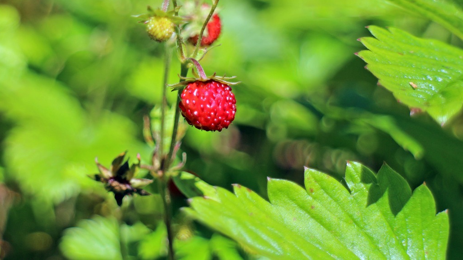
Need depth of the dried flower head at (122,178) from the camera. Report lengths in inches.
6 inches
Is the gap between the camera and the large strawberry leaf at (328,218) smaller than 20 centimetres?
yes
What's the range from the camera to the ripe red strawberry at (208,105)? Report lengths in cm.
15 centimetres
